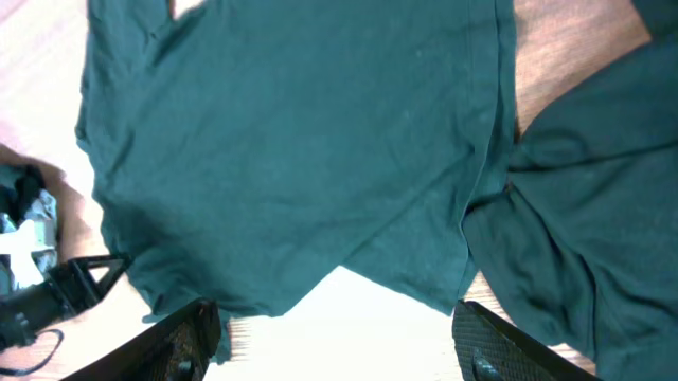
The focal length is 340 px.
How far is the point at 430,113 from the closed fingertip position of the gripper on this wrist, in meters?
0.264

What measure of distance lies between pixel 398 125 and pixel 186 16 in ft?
0.908

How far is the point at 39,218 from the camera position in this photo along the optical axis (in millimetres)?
506

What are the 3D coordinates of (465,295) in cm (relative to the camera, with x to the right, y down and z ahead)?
(13.0, 10.6, 34.2)

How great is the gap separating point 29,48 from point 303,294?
0.532 meters

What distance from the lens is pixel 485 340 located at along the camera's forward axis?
0.254 feet

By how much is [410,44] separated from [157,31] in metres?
0.305

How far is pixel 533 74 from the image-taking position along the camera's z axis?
0.288 metres

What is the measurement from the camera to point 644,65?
0.808ft

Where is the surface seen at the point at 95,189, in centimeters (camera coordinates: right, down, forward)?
(-35.0, 0.1, 49.7)

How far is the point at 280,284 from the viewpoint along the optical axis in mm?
417

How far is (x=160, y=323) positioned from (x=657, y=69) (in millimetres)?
339

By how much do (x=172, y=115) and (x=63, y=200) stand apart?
27.1 centimetres

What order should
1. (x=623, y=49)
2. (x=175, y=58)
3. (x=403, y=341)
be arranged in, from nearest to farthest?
(x=623, y=49)
(x=403, y=341)
(x=175, y=58)

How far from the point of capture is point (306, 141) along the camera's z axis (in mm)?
370

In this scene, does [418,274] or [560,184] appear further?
[418,274]

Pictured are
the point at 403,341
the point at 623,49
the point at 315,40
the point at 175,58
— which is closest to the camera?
the point at 623,49

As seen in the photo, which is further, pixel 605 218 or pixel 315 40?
pixel 315 40

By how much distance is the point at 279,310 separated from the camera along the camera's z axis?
1.392ft

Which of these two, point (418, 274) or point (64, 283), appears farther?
point (64, 283)

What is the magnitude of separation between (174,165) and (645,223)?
0.486m

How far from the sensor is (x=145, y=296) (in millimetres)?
477

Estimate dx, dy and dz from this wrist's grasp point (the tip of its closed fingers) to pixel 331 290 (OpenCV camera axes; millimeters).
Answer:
(-5, 81, 299)

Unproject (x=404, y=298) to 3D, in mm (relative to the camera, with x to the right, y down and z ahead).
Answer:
(73, 117, 365)

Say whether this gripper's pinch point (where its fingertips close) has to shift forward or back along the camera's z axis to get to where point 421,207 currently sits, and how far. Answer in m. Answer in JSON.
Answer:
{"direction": "forward", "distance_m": 0.246}

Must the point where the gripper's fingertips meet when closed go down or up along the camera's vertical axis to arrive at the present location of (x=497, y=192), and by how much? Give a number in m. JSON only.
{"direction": "up", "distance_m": 0.032}

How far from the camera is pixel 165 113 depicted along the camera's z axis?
1.411 ft
